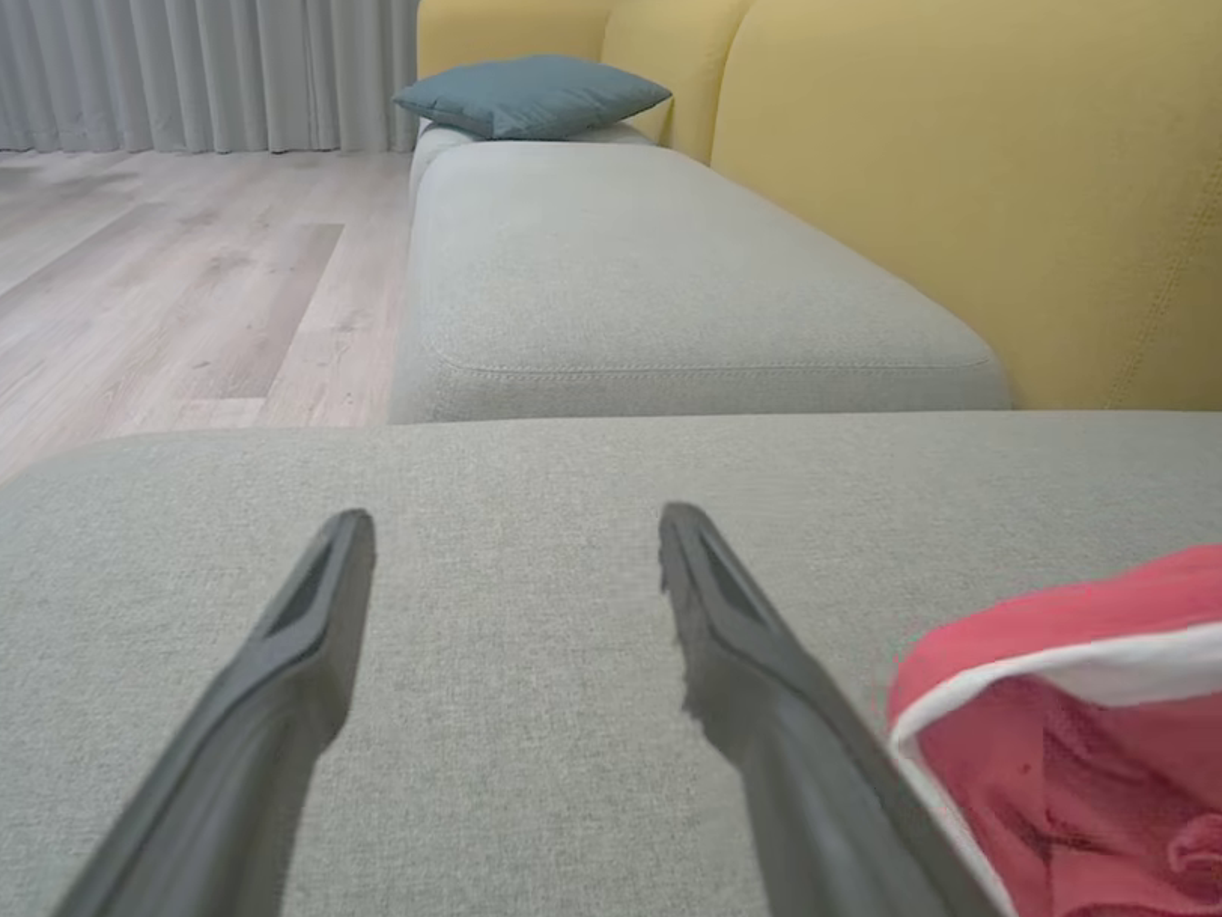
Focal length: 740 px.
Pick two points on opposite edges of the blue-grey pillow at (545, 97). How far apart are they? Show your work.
Physical size ≈ 64.4 cm
Edges: (396, 97), (670, 97)
Apparent size = 670 - 396 = 274 px
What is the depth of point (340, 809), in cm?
22.4
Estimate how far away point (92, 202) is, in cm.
250.4
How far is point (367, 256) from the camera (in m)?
2.006
